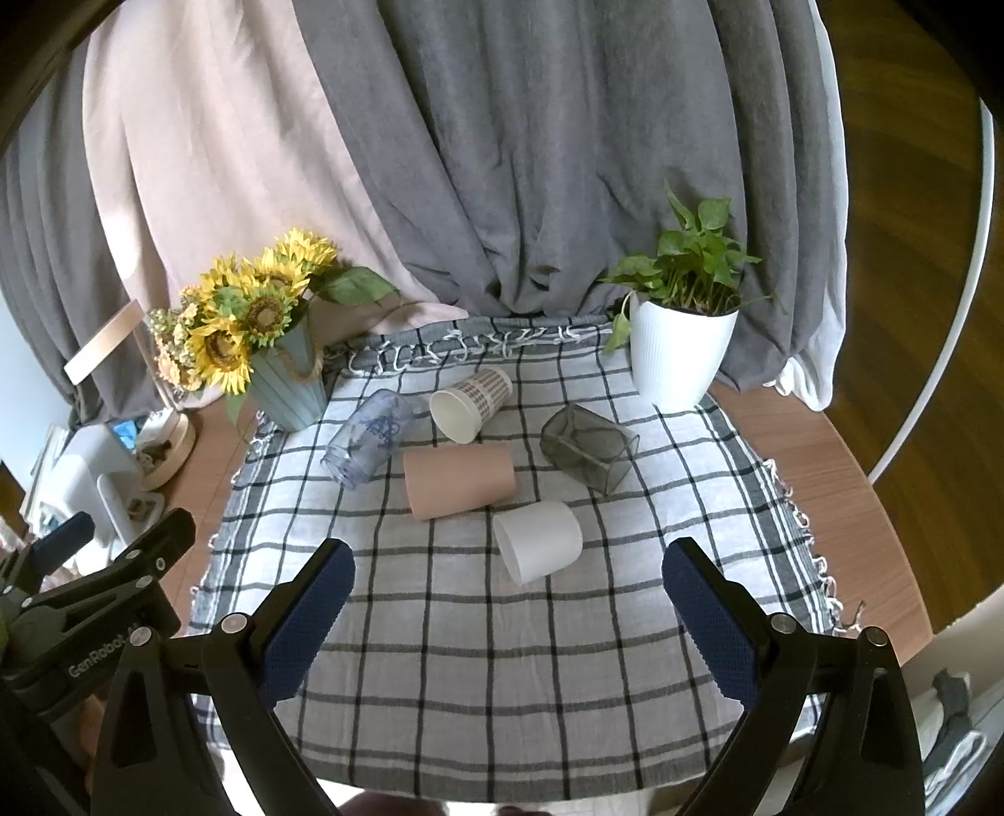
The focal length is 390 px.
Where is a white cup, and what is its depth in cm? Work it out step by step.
Location: (538, 539)
Opposite edges: (527, 506), (552, 572)
Apparent size = √((552 - 527)² + (572 - 506)²) = 71 px
Actual size ≈ 6.2 cm
Depth = focal length · actual size / apparent size = 390 · 6.2 / 71 = 34.1 cm
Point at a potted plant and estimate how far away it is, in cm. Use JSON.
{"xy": [684, 299], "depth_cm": 42.2}
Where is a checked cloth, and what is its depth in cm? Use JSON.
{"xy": [451, 681], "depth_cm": 28.1}
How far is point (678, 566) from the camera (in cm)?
9.7
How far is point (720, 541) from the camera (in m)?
0.35
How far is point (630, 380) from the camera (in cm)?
54.1
